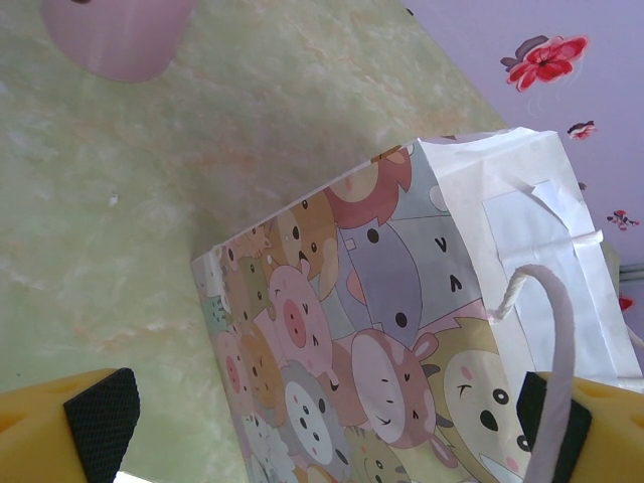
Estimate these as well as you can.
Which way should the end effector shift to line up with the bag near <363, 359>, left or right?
Right
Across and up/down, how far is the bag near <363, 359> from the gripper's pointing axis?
Right 1.7cm and down 6.3cm
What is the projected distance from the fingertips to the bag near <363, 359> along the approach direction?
6.3cm
